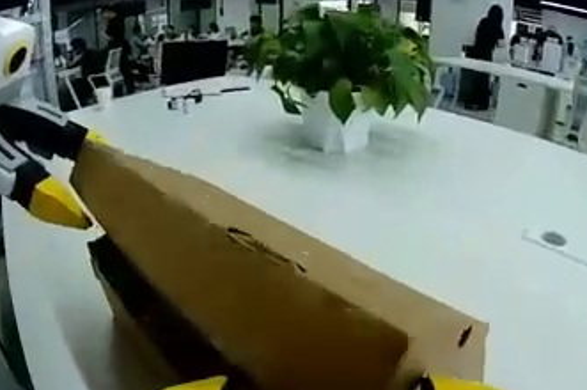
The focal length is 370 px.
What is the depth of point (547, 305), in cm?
35.3
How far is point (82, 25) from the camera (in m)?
4.79
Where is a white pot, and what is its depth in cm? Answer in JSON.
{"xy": [332, 135], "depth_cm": 72.7}
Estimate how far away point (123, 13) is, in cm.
511.6
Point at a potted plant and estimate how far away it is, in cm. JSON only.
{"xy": [341, 64], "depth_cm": 61.7}
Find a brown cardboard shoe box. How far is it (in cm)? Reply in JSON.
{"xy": [219, 289], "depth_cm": 12.2}
